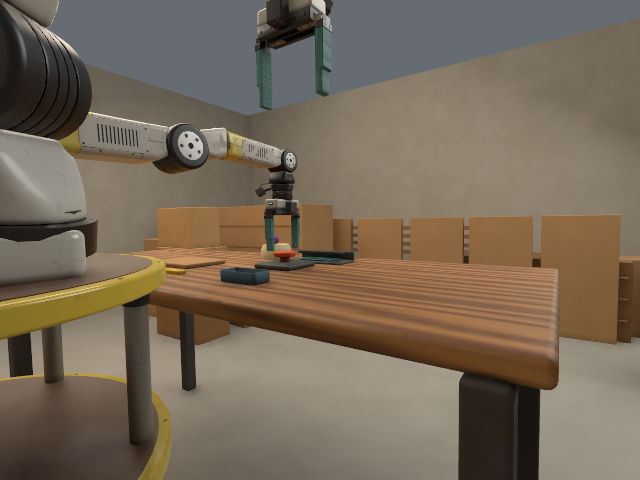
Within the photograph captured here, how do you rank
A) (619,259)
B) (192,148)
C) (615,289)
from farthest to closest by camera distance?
(619,259), (615,289), (192,148)

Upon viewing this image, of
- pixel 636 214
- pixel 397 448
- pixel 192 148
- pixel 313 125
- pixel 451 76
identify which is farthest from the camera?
pixel 313 125

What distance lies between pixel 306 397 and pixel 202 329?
1.20 metres

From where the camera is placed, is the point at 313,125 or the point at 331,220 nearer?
the point at 331,220

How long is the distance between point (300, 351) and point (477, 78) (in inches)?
146.34

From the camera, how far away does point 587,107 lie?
3602 mm

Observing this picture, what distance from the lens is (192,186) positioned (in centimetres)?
534.0

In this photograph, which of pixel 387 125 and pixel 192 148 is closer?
pixel 192 148

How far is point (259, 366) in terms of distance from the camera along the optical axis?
2305 mm

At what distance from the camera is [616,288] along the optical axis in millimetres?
2563

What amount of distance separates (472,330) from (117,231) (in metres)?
4.84

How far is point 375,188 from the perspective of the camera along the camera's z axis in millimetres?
4963

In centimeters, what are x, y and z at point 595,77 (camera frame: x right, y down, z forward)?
(276.6, -163.1, 355.3)

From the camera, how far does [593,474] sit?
1.30 metres

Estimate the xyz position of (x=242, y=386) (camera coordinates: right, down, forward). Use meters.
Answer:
(-0.445, 0.841, 2.031)

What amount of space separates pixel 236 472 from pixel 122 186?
13.573 feet

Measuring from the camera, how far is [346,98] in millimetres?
5136

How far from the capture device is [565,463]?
1358 mm

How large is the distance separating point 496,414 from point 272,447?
133.6cm

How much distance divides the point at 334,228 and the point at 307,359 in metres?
1.76

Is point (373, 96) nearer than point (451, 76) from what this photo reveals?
No

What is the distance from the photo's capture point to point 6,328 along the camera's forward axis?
0.791 feet

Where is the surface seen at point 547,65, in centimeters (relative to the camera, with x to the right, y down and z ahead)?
(242.3, -185.9, 377.0)
